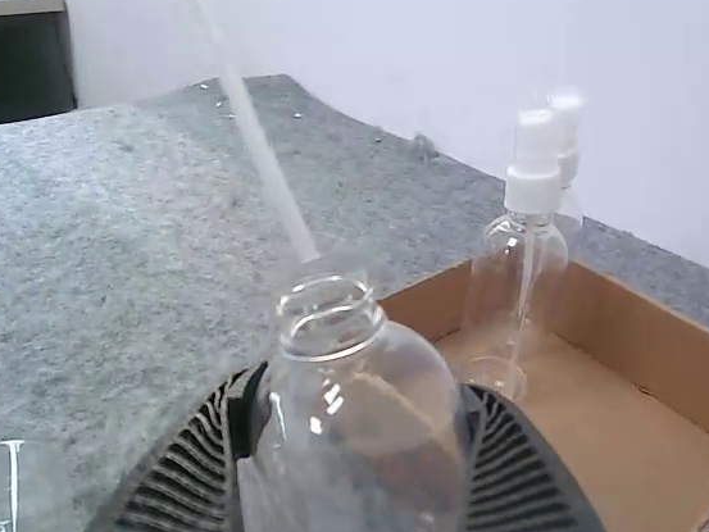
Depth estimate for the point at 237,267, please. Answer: 398 mm
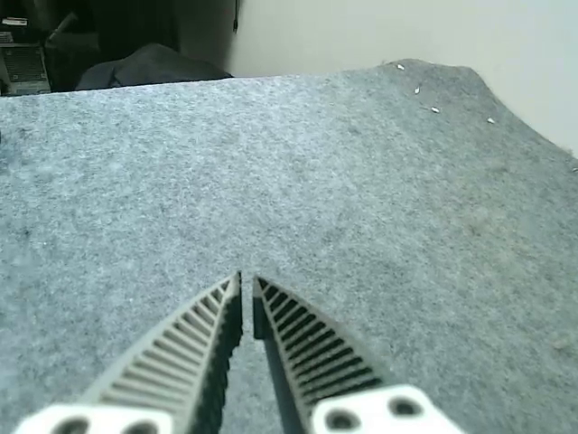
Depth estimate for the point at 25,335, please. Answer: 206 mm
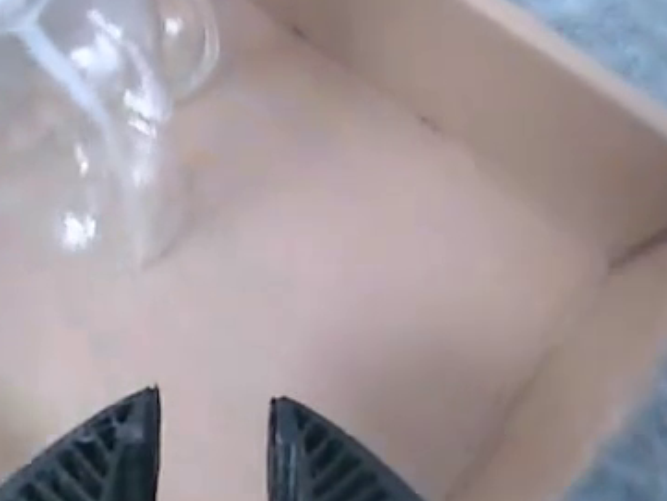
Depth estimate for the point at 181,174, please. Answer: 220 mm
